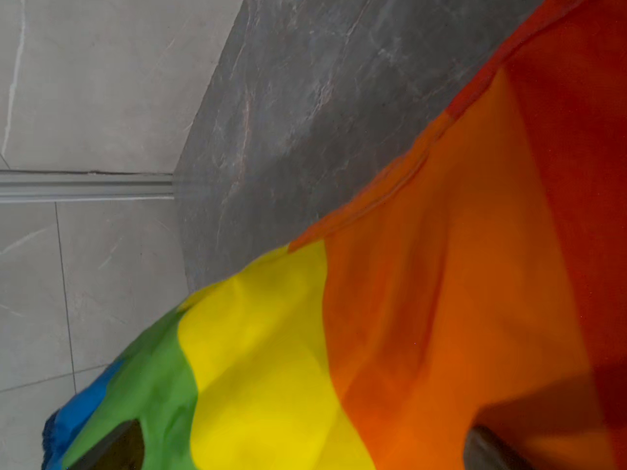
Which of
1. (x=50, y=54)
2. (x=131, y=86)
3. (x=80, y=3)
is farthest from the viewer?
(x=131, y=86)

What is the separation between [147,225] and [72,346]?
0.714 ft

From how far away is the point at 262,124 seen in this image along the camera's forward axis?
25.5 centimetres

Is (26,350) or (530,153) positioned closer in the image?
(530,153)

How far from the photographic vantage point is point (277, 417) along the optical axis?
0.411 ft

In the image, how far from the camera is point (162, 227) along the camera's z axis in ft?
2.000

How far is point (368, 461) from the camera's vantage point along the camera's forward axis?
113 mm

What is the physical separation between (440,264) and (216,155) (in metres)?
0.294

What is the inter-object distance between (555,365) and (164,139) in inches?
20.39

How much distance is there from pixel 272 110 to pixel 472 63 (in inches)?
5.91

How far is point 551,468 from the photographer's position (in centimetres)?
8.0

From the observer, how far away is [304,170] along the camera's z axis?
0.212m

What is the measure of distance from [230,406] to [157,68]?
0.336 m

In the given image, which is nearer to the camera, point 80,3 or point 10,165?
point 80,3

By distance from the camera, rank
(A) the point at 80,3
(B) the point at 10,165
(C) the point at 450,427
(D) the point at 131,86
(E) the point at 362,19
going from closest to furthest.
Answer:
1. (C) the point at 450,427
2. (E) the point at 362,19
3. (A) the point at 80,3
4. (D) the point at 131,86
5. (B) the point at 10,165

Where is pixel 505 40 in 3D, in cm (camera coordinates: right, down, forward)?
(5.9, -5.6, 10.5)

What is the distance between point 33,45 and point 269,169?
243 millimetres

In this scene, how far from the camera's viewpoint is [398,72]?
144mm

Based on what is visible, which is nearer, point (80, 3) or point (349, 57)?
point (349, 57)

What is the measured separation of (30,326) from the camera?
1.576 feet

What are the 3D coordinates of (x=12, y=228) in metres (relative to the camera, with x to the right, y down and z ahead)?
(-0.464, -0.009, 0.493)

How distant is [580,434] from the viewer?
7.6 cm

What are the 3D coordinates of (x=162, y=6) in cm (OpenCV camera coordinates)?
(-12.5, -17.6, 27.5)
